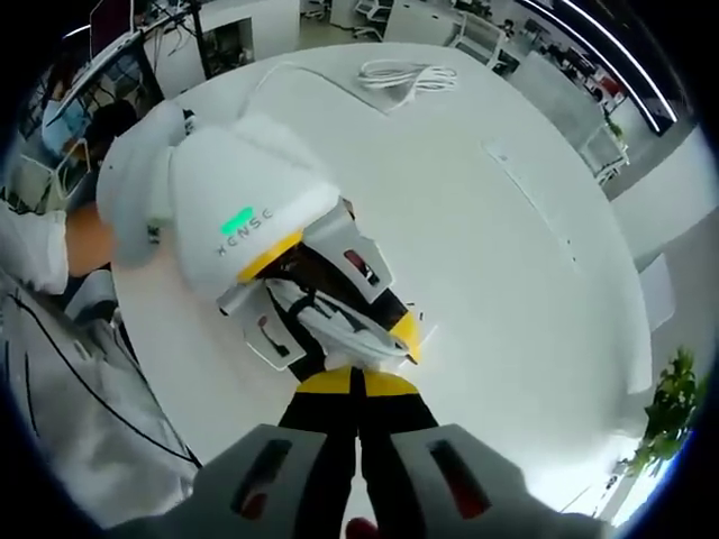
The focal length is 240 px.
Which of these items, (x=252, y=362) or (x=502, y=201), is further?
(x=502, y=201)

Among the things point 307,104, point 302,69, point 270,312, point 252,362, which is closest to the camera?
point 270,312

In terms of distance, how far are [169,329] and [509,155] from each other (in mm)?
575

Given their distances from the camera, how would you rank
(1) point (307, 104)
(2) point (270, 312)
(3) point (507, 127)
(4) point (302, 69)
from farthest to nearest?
(3) point (507, 127), (4) point (302, 69), (1) point (307, 104), (2) point (270, 312)

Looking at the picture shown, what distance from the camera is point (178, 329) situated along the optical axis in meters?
0.178

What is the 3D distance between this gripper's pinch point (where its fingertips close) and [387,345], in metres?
0.012

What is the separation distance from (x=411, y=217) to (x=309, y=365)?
19.0 cm

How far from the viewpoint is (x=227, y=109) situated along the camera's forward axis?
27.4 centimetres

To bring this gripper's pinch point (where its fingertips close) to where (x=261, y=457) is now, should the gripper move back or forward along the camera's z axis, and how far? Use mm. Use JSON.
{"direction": "back", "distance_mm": 84}

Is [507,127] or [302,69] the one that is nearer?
[302,69]

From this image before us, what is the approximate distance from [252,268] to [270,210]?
0.020 meters

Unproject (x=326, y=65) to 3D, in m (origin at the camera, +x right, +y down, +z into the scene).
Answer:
(-0.066, -0.413, 0.349)

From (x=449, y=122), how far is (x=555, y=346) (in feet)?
1.318

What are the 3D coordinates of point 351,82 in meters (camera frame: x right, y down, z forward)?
(-0.014, -0.336, 0.334)

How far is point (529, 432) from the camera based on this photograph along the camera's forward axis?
0.646 ft

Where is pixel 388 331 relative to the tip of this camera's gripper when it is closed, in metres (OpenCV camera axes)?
(0.008, -0.013, 0.023)

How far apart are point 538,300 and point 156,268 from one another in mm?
477

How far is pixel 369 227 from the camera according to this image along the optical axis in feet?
0.799

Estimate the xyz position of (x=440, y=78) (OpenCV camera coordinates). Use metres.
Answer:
(0.164, -0.379, 0.338)

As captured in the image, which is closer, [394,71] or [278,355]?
[278,355]

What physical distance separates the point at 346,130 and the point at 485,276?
261mm

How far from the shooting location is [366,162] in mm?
272

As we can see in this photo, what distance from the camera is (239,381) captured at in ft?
0.580

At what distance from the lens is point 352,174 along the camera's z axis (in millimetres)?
262

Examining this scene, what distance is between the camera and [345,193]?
252 millimetres

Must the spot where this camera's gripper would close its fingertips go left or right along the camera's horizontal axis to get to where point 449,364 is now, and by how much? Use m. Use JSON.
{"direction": "right", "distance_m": 0.081}

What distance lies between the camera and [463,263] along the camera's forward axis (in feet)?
0.821
